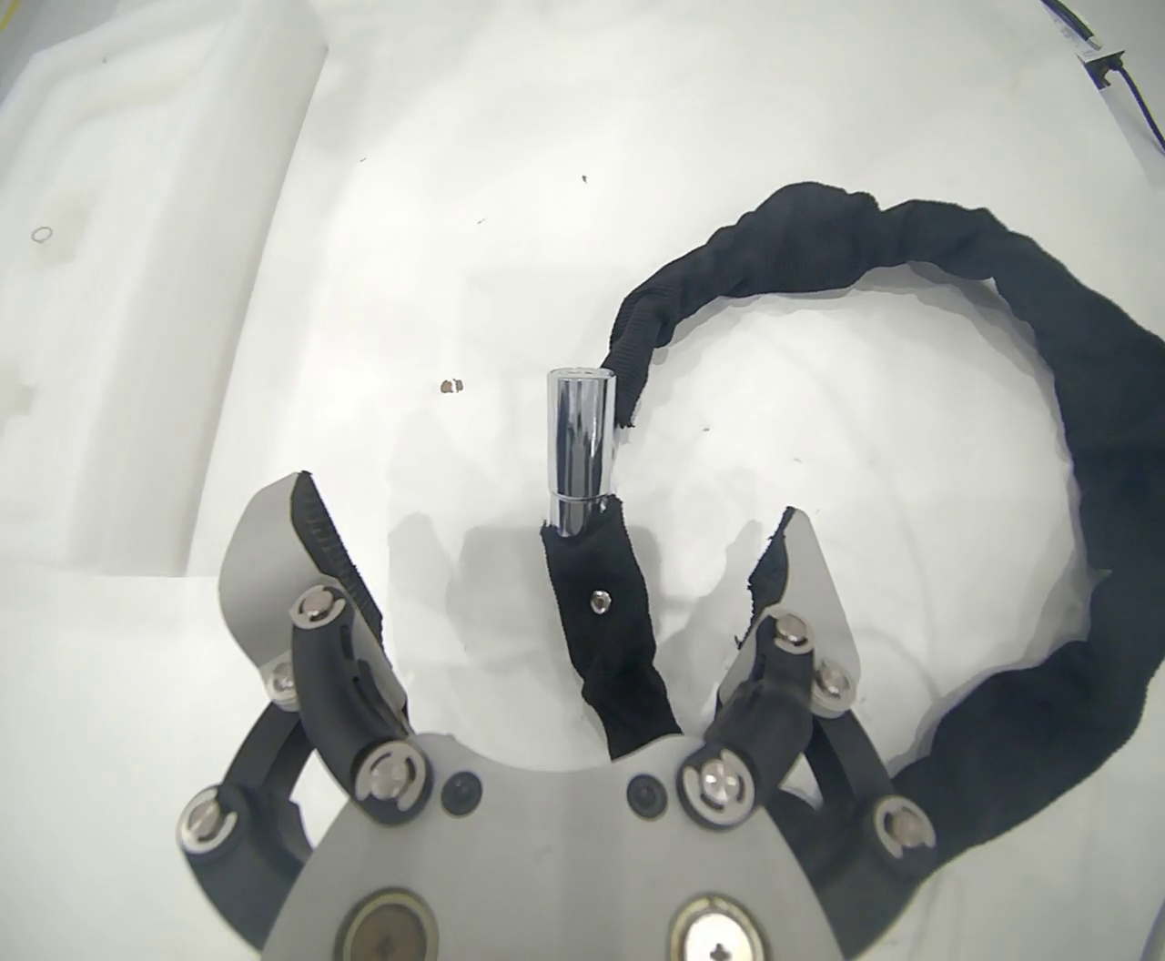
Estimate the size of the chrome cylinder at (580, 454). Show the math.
Real size: about 4.5 cm
Edges: (580, 532), (581, 368)
Size in pixels = sqrt((581 - 580)^2 + (532 - 368)^2) = 164 px
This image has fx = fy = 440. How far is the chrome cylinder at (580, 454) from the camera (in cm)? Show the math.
Depth = focal length * real size / size in pixels = 440 * 4.5 / 164 = 12.1 cm
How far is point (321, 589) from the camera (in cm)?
8.5
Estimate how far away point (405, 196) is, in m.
0.194
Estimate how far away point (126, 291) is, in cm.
15.6
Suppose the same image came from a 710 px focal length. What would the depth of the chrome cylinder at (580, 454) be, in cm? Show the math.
Depth = focal length * real size / size in pixels = 710 * 4.5 / 164 = 19.5 cm
